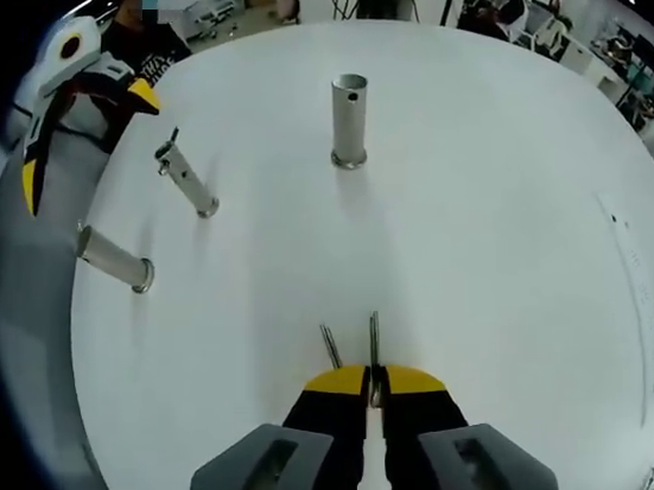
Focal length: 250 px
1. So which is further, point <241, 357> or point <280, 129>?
point <280, 129>
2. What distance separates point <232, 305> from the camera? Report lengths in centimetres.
13.7
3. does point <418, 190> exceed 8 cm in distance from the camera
Yes.
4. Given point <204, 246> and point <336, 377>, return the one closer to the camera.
point <336, 377>
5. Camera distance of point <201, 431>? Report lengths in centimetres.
10.7
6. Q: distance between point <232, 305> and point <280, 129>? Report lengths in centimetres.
14.3
